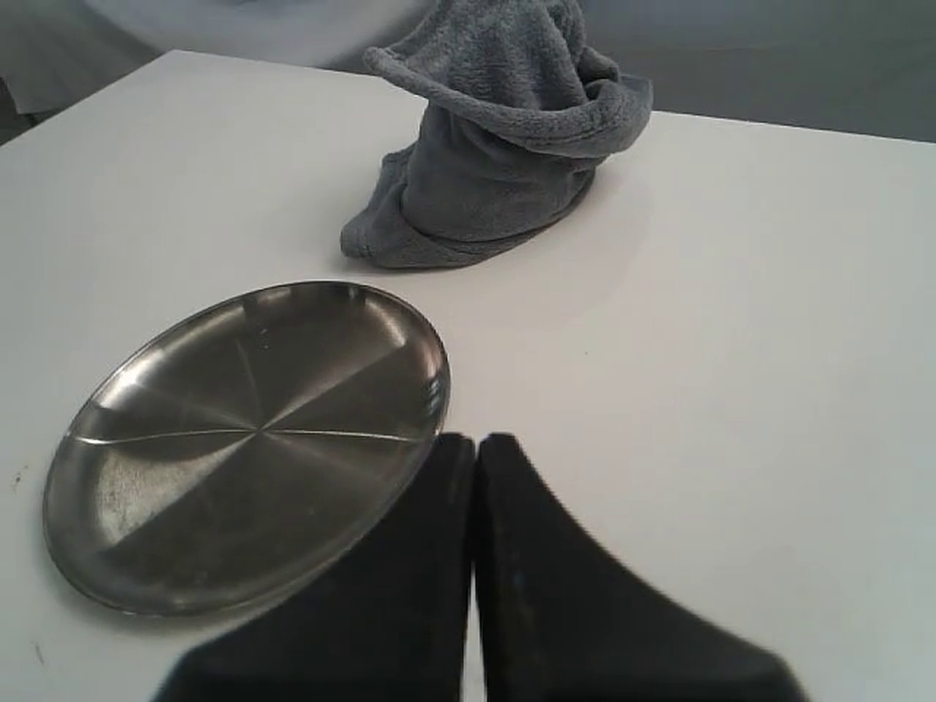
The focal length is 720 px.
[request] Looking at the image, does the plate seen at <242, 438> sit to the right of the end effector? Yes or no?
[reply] no
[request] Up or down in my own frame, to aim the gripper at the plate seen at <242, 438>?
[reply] down
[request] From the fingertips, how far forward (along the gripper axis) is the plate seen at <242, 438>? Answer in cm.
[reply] 31.3 centimetres
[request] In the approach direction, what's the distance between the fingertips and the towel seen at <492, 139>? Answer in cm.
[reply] 41.0 centimetres
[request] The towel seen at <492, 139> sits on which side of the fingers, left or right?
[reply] right
